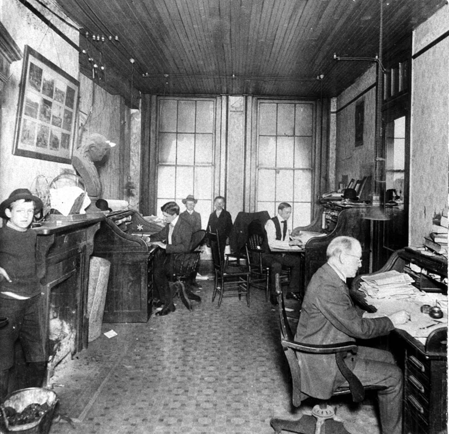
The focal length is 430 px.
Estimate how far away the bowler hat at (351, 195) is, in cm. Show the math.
Endpoints: (342, 197), (358, 197)
Actual size ≈ 23.8 cm
Apparent size = 358 − 342 = 16 px
Depth = focal length × actual size ÷ apparent size = 430 × 23.8 ÷ 16 = 639.6 cm
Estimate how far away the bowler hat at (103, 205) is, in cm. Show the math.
Endpoints: (96, 200), (112, 211)
Actual size ≈ 24.0 cm
Apparent size = √((112 − 96)² + (211 − 200)²) = 19 px
Depth = focal length × actual size ÷ apparent size = 430 × 24.0 ÷ 19 = 543.2 cm
